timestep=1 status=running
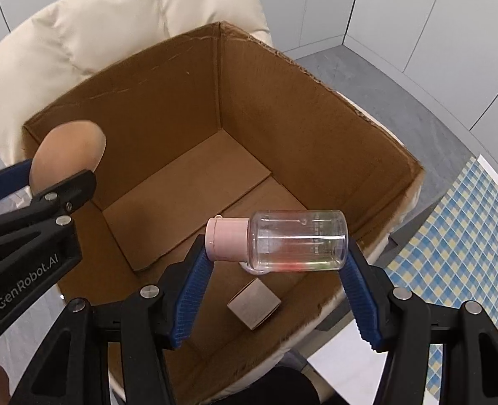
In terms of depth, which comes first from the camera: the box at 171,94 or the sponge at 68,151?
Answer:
The sponge
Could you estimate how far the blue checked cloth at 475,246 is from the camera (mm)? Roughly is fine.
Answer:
319 mm
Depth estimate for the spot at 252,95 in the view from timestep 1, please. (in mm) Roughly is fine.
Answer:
323 mm
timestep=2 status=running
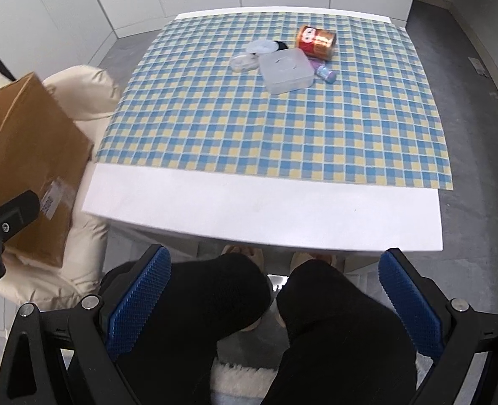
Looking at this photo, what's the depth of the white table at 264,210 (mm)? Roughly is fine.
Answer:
331 mm
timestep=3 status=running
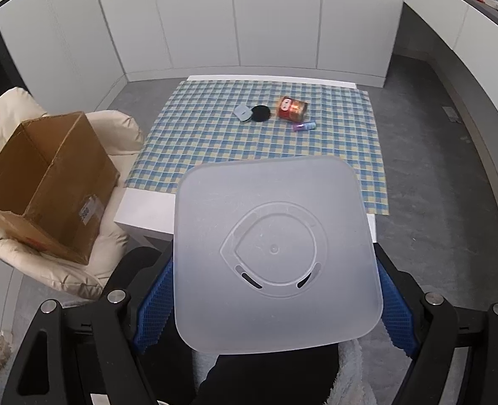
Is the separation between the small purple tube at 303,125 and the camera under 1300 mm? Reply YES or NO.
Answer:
YES
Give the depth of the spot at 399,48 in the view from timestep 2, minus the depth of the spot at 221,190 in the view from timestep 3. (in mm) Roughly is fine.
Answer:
290 mm
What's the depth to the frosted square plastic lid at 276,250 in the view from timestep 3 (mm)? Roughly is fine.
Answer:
100 mm
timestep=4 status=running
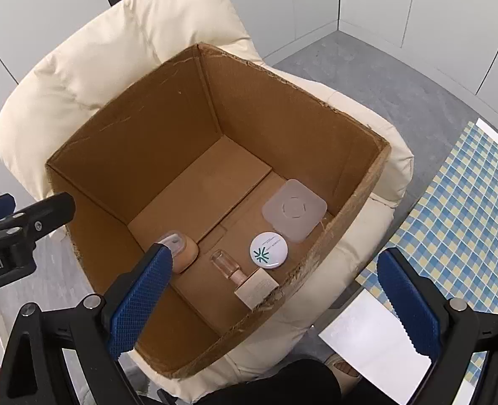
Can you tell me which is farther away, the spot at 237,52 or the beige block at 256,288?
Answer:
The spot at 237,52
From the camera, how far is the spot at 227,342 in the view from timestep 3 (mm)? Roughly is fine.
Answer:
89 mm
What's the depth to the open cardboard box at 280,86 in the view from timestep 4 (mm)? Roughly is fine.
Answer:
266 mm
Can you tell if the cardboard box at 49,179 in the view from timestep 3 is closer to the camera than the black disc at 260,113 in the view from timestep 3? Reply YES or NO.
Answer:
YES
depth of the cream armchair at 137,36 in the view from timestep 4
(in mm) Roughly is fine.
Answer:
361 mm
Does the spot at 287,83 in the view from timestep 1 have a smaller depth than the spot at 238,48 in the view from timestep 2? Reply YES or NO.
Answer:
YES
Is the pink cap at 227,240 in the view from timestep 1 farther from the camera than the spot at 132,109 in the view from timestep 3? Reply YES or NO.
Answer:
NO
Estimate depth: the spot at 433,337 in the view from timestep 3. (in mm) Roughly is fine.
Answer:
52 mm
